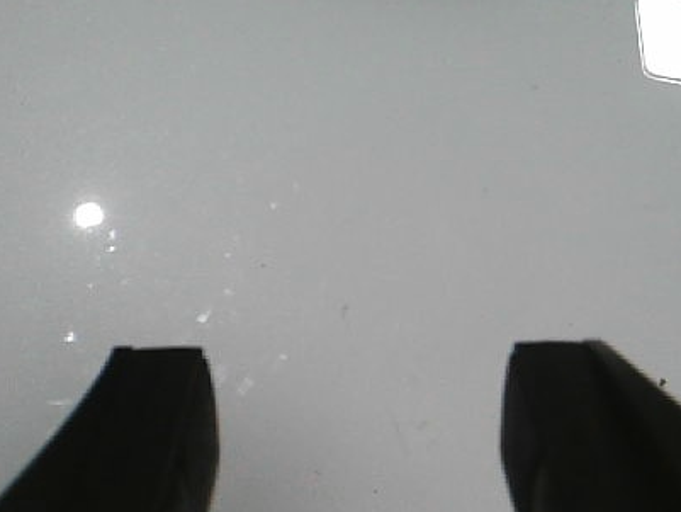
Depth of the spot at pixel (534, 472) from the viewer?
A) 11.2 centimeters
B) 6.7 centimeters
A
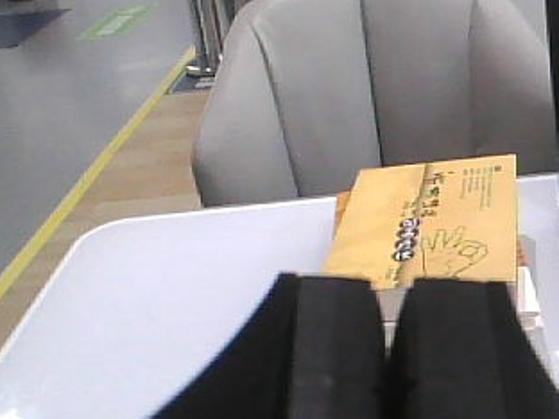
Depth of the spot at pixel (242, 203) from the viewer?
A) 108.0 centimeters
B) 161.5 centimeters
A
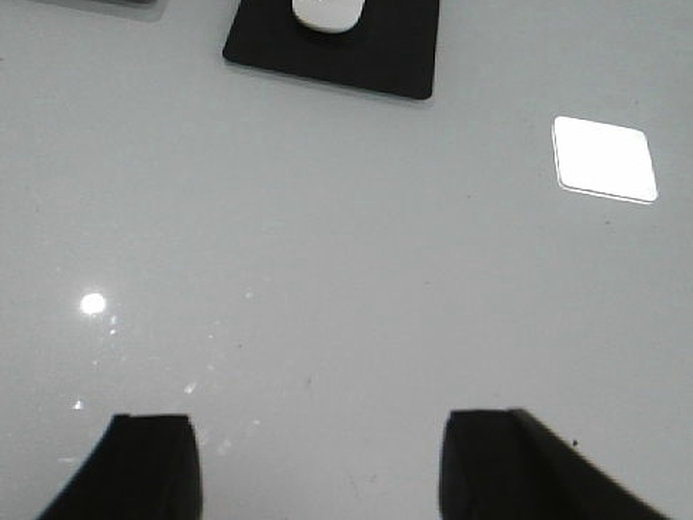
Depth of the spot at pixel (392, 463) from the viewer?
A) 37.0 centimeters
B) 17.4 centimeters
A
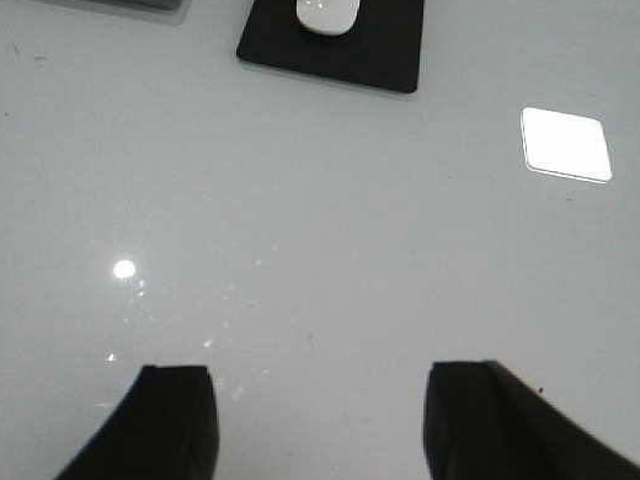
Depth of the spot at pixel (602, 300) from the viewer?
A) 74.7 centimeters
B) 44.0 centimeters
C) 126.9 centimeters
B
